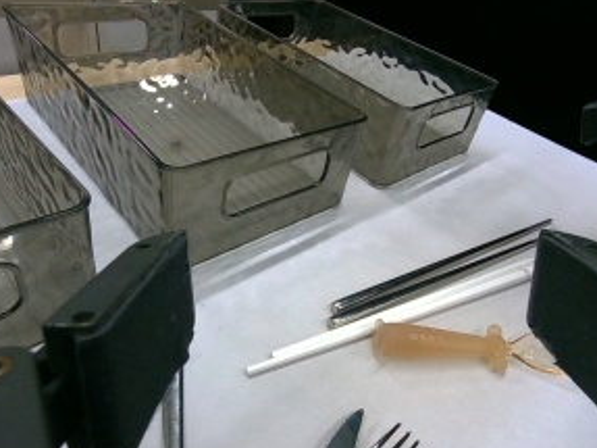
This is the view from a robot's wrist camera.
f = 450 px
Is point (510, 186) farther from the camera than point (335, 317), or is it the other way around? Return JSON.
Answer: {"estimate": "point (510, 186)"}
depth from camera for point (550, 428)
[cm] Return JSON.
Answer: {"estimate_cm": 23.0}
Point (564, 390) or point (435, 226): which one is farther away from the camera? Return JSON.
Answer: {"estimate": "point (435, 226)"}
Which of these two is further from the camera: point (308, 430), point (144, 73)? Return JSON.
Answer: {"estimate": "point (144, 73)"}
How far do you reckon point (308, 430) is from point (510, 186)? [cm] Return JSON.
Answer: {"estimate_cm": 32.2}
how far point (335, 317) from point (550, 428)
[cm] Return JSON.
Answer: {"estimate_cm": 12.9}
